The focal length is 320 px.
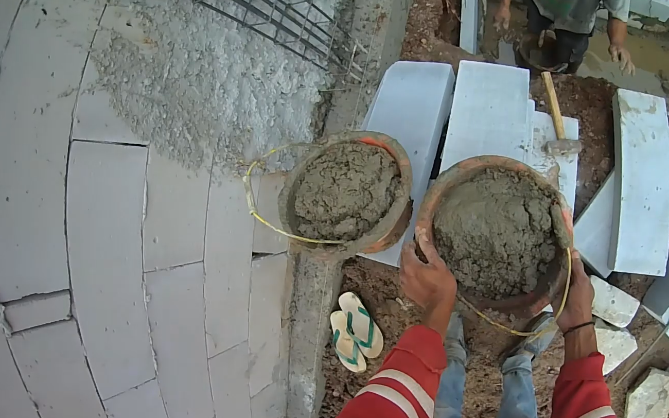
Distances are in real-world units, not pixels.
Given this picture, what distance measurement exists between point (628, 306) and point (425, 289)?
733mm

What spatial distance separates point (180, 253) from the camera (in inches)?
30.31

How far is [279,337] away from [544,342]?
3.488 ft

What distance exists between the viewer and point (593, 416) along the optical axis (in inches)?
9.52

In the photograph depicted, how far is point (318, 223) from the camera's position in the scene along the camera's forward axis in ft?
2.24

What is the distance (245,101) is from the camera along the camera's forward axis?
827 millimetres

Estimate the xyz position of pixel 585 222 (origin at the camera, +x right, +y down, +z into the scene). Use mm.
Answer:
(796, 44, 780)

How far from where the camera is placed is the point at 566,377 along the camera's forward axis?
12.85 inches

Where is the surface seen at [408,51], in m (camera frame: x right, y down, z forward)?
(0.306, -0.708, 1.266)

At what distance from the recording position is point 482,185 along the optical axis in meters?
0.53

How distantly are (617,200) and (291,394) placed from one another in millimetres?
1683

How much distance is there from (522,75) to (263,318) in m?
1.20

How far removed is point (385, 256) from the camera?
807 millimetres

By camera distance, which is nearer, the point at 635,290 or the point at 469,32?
the point at 635,290

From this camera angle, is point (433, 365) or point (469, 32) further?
point (469, 32)

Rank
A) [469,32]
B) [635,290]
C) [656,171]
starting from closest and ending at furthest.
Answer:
[656,171]
[635,290]
[469,32]

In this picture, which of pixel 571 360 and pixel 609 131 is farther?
pixel 609 131

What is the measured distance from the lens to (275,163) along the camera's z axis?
1.04m

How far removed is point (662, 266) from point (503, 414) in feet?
2.18

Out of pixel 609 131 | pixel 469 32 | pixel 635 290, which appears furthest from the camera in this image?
pixel 469 32

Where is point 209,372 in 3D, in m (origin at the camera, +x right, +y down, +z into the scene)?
(-0.456, 0.548, 0.927)

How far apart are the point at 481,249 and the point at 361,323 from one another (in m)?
0.80

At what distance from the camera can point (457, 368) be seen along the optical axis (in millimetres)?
869
